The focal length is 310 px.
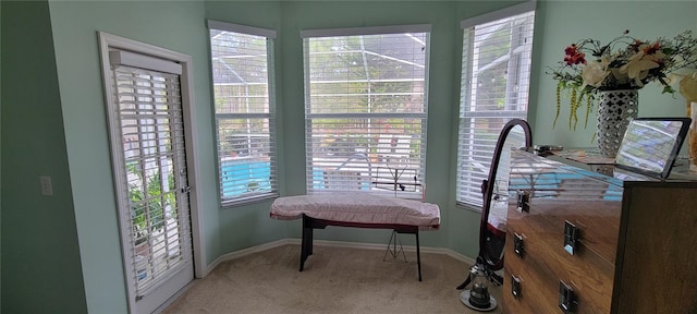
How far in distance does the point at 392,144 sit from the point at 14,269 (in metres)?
3.03

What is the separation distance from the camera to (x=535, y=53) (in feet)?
7.99

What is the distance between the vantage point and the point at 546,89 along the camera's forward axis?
2.34 m

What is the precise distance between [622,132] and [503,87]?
163 centimetres

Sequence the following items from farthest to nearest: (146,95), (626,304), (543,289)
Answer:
(146,95) → (543,289) → (626,304)

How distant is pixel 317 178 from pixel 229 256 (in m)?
1.23

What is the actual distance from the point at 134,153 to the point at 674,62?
2885mm

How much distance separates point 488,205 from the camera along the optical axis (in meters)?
2.32

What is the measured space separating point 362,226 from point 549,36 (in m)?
2.12

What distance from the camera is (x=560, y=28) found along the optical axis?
2195 millimetres

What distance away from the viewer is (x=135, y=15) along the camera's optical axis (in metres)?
2.07

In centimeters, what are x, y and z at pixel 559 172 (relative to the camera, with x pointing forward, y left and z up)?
(105, -72, -5)

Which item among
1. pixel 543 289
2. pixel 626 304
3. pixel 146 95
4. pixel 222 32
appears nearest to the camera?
pixel 626 304

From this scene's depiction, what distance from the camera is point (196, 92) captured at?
2729mm

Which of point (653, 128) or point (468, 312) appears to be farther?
point (468, 312)

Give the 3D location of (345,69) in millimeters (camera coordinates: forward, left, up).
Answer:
(3260, 29, 932)

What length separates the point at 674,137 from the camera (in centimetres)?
82

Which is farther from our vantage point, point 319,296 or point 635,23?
point 319,296

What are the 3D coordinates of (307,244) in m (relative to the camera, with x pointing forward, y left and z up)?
(2.99, 0.40, -0.86)

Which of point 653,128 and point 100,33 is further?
point 100,33

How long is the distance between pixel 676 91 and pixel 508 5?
1.59 metres

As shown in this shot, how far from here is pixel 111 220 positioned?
76.9 inches

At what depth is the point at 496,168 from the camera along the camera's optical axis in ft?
7.27
